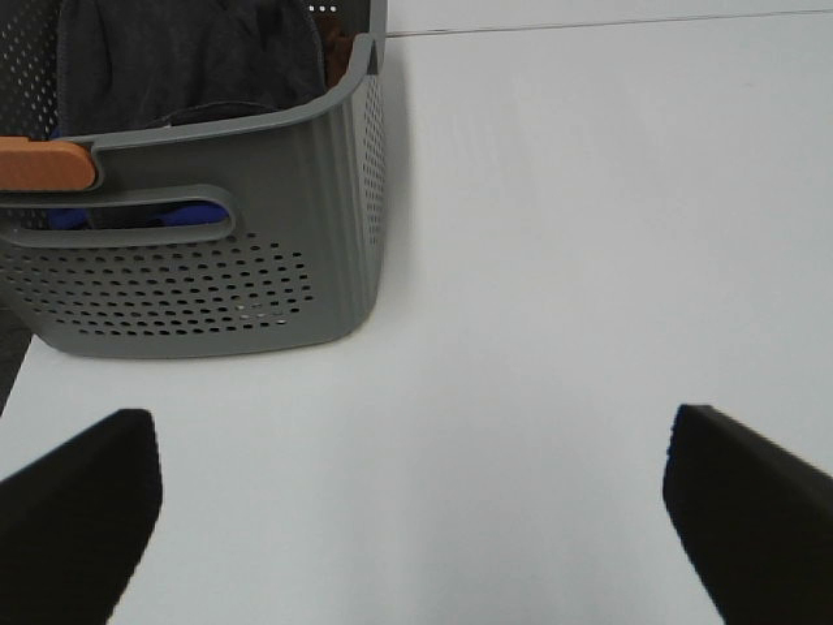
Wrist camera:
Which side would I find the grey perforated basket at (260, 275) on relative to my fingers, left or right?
left
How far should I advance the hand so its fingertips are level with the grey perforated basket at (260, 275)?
24.8 centimetres
